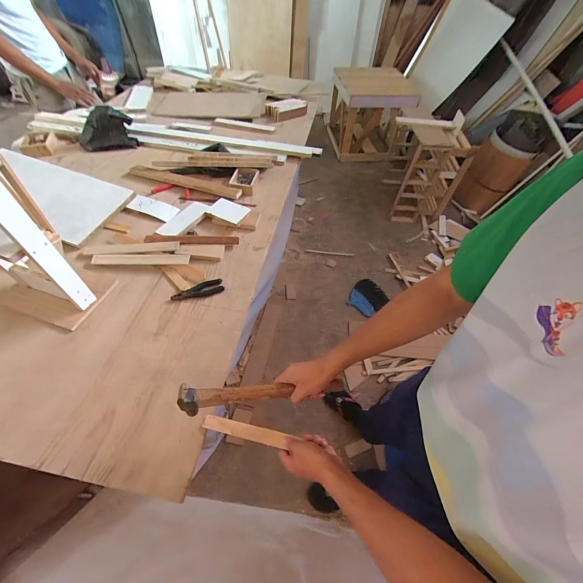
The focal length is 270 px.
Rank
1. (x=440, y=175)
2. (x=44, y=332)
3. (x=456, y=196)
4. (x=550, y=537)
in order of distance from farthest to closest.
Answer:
(x=456, y=196) > (x=440, y=175) > (x=44, y=332) > (x=550, y=537)

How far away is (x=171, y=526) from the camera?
94.0cm

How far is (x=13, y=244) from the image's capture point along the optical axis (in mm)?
563

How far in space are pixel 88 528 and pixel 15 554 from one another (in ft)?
0.578

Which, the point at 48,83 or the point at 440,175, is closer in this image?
the point at 48,83

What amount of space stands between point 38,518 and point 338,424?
1136mm

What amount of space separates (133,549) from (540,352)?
1.209 m

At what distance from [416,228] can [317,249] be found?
0.911 meters

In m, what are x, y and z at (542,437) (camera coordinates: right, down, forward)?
(0.206, 0.120, 0.218)

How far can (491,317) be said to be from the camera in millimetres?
314

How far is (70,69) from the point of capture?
1578 millimetres

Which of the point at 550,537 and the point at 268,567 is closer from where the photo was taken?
the point at 550,537

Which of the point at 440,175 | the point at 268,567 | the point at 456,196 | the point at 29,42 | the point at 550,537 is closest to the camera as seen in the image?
the point at 550,537

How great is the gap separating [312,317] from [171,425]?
1128mm

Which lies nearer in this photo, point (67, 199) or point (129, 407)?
point (129, 407)

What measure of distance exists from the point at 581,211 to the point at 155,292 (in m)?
0.856

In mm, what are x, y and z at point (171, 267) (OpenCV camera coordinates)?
(-367, -75, 817)

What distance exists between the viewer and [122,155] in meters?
1.216

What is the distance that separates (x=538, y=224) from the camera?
0.829 feet

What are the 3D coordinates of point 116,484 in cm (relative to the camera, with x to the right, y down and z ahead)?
(-33.9, 37.4, 51.4)

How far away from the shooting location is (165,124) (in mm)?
1373

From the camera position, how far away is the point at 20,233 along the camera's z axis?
0.544 meters

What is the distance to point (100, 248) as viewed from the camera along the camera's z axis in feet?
2.757
